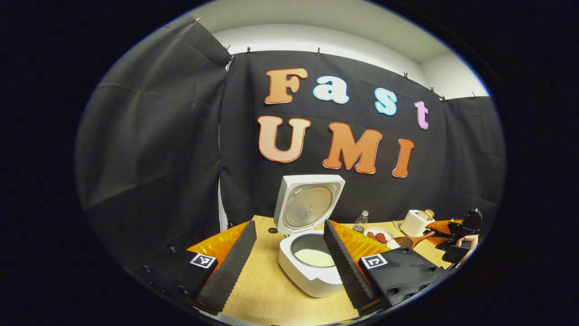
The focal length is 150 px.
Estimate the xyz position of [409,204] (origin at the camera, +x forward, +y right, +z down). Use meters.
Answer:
(0.806, 0.954, 0.353)

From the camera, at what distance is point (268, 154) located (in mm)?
905

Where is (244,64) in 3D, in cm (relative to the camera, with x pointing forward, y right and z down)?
(80.3, -33.5, -87.0)

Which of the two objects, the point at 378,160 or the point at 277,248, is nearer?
the point at 277,248

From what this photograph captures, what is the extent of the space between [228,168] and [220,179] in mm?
104

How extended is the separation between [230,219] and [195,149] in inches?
27.24

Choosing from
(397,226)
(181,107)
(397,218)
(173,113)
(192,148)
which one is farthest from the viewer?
(397,218)

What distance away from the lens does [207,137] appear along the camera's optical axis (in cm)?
77.0

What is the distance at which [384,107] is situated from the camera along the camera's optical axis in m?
0.744

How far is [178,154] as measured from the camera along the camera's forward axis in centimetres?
55.5

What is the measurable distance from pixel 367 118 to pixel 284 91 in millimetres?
563

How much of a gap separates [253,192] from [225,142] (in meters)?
0.454

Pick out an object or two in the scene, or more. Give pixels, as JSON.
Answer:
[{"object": "wooden table", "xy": [267, 294]}, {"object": "white rice cooker", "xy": [312, 275]}, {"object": "spoon", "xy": [410, 241]}]

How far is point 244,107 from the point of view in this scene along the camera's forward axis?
0.874 m

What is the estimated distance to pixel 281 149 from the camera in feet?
2.891

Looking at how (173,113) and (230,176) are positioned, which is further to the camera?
(230,176)

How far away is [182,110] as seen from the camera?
1.714 feet

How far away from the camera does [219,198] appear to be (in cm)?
95.5
